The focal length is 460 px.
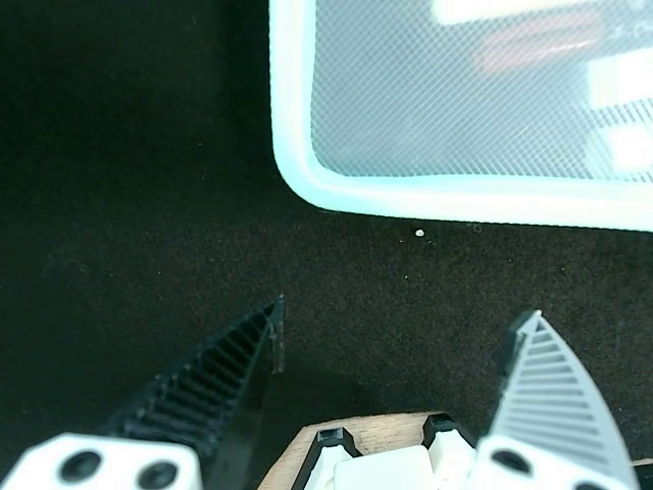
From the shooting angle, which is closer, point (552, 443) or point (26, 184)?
point (552, 443)

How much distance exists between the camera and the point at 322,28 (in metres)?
0.186

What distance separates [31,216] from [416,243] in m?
0.176

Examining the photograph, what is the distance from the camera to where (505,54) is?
0.618ft

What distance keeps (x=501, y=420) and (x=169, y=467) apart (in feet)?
0.193

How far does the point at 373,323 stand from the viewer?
0.227 metres

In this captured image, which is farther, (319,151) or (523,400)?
(319,151)

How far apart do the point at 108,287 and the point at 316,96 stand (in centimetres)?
13.2

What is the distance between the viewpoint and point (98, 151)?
20.1cm

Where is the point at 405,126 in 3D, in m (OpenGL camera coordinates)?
(0.034, 0.051, -0.198)

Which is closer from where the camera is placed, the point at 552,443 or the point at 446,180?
the point at 552,443

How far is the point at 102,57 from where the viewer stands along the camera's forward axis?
0.620 feet

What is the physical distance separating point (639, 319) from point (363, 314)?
13.7 centimetres

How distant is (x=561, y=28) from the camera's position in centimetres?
18.5

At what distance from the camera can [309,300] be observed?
0.223 meters

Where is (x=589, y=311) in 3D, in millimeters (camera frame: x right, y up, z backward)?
(129, -33, -227)

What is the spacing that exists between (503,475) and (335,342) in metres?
0.161

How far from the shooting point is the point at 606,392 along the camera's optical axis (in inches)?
9.50

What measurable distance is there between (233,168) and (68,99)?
0.239 feet

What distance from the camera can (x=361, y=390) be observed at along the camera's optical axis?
23.9cm

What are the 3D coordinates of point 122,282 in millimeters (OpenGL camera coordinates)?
(-97, -18, -220)
